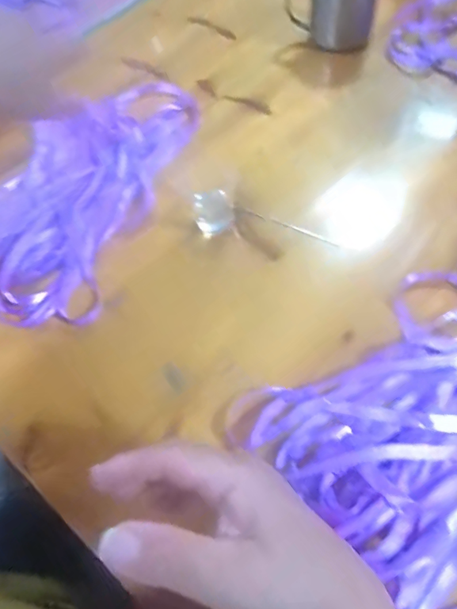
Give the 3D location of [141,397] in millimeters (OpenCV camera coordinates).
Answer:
(-68, 72, 340)

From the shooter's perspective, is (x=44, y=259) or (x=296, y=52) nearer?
(x=44, y=259)

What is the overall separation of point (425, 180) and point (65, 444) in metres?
0.399

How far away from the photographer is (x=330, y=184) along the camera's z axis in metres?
0.423

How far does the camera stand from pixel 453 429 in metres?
0.279

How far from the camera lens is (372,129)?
45.8cm

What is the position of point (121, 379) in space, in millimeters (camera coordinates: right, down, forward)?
(-85, 60, 348)

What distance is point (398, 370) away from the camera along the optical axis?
0.309 meters

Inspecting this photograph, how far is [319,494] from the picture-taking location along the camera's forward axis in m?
0.267

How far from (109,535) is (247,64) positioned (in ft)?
1.722

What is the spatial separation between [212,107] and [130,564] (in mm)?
461

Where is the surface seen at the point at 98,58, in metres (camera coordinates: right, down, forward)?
(-0.174, -0.328, 0.606)

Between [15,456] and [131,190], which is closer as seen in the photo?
[15,456]

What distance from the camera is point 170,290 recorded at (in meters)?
0.386

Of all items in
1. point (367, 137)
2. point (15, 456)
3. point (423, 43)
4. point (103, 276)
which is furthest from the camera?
point (423, 43)

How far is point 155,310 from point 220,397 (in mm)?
99

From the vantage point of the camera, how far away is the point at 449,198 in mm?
406

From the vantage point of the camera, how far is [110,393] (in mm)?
344

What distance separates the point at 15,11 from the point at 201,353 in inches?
24.25

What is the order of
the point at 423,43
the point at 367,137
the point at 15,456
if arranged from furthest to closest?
1. the point at 423,43
2. the point at 367,137
3. the point at 15,456

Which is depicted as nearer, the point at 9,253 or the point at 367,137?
the point at 9,253

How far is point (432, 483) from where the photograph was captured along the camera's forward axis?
0.899 ft

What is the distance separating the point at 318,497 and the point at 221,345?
0.139 meters
